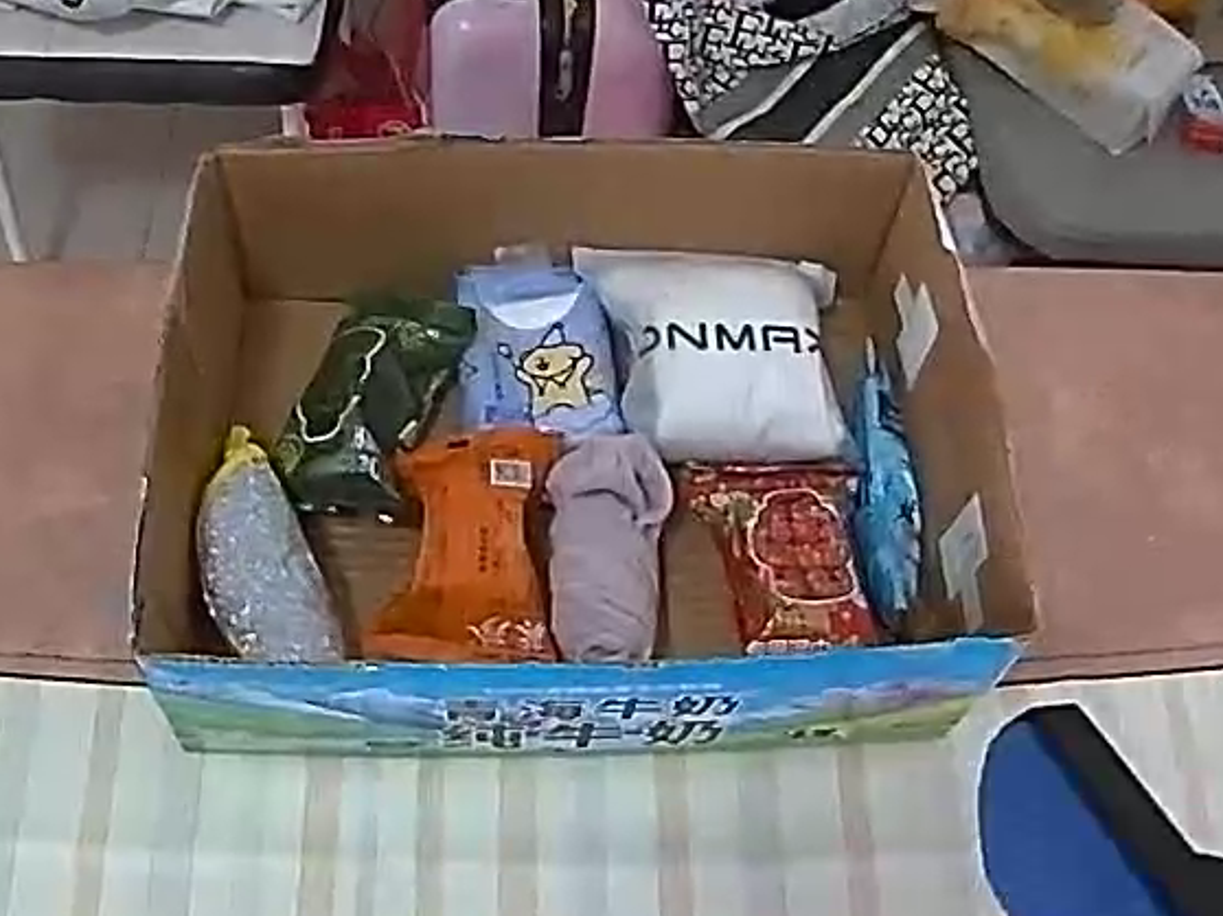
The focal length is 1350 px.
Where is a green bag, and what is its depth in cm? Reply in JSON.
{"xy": [369, 375], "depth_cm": 61.1}
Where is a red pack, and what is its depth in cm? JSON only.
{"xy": [785, 553], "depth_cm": 56.1}
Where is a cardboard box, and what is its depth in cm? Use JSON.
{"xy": [577, 421], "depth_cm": 61.9}
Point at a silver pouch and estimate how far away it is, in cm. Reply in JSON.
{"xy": [264, 570], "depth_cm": 55.0}
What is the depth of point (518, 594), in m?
0.565
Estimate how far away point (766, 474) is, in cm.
59.9
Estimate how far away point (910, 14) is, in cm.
129.2
